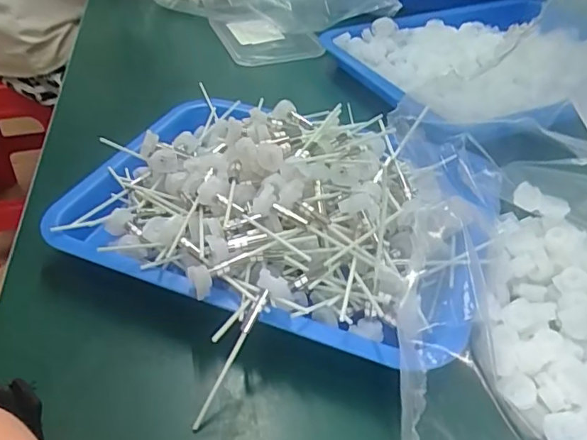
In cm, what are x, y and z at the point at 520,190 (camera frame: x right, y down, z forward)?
(15.2, -2.0, 36.6)

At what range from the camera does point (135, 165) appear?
409 millimetres

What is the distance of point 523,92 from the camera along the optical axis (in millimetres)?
551

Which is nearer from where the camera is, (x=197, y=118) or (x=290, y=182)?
(x=290, y=182)

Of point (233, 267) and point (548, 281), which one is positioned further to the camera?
point (548, 281)

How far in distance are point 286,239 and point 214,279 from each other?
5.1 centimetres

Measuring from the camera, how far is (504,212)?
378 mm

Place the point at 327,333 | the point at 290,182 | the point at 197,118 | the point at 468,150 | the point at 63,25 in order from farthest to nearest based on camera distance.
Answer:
the point at 63,25 → the point at 197,118 → the point at 468,150 → the point at 290,182 → the point at 327,333

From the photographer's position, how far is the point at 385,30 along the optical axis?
61.1 centimetres

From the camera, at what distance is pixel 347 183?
346mm

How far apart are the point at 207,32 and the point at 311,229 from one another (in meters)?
0.492

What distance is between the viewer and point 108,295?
1.133 ft

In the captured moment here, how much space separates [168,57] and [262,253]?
0.635m

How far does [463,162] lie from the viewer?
0.370 m

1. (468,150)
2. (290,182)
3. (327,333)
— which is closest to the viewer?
(327,333)

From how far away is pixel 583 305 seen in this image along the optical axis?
12.64 inches

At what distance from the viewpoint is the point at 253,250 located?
1.039 feet

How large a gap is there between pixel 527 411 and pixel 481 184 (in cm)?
15.9

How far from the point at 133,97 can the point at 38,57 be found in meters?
0.266

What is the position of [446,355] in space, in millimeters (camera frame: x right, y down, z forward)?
(78, 69, 278)

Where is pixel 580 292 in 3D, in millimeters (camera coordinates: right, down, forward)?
(170, 43, 327)

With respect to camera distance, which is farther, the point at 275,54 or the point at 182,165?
the point at 275,54

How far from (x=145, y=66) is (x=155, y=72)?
0.020m
